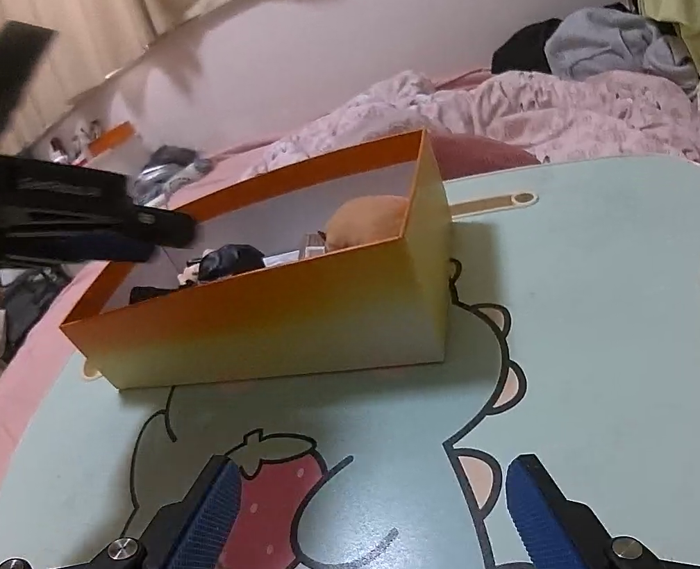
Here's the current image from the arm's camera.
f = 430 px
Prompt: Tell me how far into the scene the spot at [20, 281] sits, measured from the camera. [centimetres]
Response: about 141.1 cm

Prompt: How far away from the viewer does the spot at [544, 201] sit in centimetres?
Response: about 27.0 cm

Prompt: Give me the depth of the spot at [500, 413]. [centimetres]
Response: about 16.0 cm

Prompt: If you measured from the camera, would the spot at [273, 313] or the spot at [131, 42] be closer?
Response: the spot at [273, 313]

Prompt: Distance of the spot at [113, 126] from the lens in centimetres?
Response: about 157.0 cm

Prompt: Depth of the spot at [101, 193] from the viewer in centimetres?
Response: about 16.7 cm

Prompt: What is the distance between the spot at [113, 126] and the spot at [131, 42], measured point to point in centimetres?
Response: about 44.0 cm

